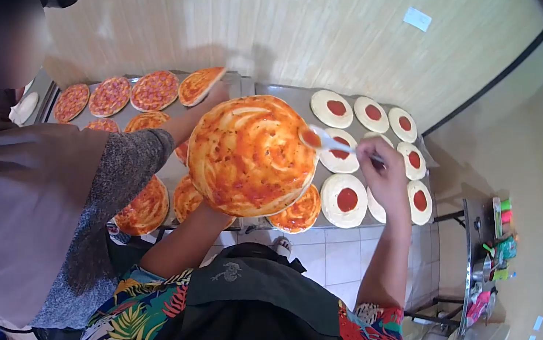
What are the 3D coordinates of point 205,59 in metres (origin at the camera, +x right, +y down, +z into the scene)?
(-0.253, -0.446, 0.797)

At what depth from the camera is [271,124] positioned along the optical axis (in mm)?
345

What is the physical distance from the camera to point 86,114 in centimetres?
66.3

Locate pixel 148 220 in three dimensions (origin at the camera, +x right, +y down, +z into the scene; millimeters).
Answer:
(-356, 142, 572)

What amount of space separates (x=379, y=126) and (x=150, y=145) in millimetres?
953

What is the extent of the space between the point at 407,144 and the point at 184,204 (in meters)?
1.034

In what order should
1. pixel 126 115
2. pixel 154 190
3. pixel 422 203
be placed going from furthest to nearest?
pixel 422 203, pixel 126 115, pixel 154 190

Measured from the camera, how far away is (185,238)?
0.326 m

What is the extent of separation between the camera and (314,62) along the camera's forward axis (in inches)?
33.27

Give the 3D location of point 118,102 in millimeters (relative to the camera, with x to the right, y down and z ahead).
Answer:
(-577, -274, 693)

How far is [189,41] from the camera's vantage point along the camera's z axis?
2.291 ft

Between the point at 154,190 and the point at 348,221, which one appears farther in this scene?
the point at 348,221

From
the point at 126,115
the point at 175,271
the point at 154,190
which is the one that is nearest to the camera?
the point at 175,271

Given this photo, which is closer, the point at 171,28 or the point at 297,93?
the point at 171,28

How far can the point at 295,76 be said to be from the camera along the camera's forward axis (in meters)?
0.930

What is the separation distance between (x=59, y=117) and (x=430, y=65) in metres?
1.631

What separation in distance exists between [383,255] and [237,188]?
0.891ft

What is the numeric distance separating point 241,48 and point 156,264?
771 millimetres

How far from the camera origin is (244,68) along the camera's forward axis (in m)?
0.866

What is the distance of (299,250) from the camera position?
140.6 centimetres

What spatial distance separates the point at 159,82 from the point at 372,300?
943 mm

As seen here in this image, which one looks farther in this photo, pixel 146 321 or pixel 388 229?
pixel 388 229

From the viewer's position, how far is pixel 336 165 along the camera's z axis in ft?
2.774
